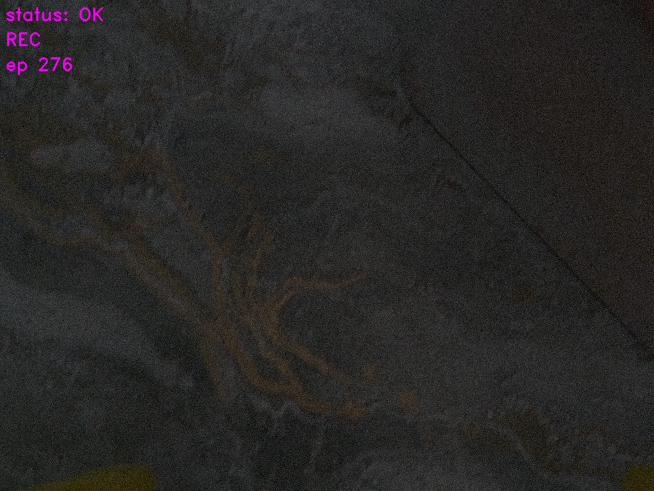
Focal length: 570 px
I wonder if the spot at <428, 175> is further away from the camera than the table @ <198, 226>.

yes

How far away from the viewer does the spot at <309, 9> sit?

about 160 mm

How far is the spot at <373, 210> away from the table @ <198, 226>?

about 46 mm

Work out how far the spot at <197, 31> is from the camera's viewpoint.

about 149 mm

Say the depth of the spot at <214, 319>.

about 136 mm

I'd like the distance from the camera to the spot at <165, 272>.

about 135 mm

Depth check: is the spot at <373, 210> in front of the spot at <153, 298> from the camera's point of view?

no

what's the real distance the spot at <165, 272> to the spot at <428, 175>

about 76 mm

